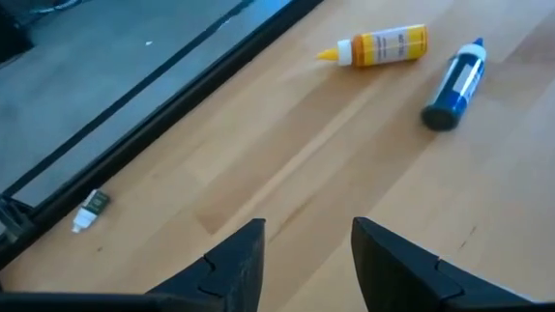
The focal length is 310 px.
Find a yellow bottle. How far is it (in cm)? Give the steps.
Location: (394, 44)
Edge pixels: (317, 57), (426, 40)
Size in the image = sqrt((426 - 317)**2 + (57 - 40)**2) = 110 px
Physical size ~ 11.8 cm
Distance = focal length * physical size / size in the image = 310 * 11.8 / 110 = 33.3 cm
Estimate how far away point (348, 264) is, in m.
0.268
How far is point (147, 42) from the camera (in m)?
2.003
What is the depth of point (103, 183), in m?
0.360
